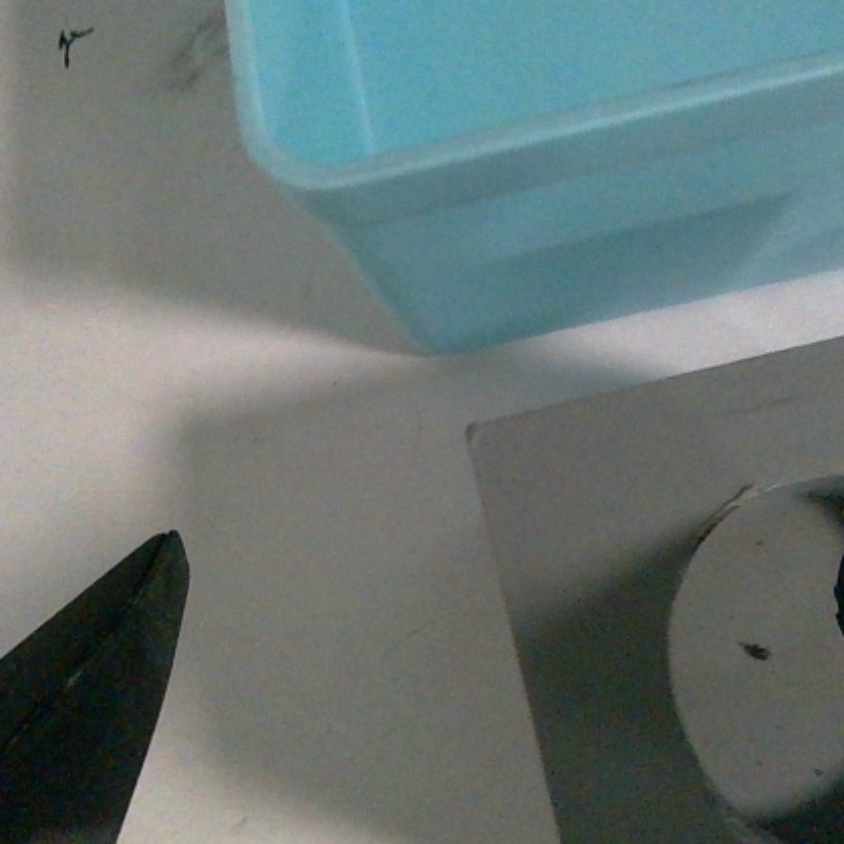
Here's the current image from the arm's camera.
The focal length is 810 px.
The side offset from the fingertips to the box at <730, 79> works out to 3 centimeters right.
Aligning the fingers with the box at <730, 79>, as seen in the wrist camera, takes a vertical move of 5 centimeters up.
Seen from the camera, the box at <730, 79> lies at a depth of 11 centimeters.
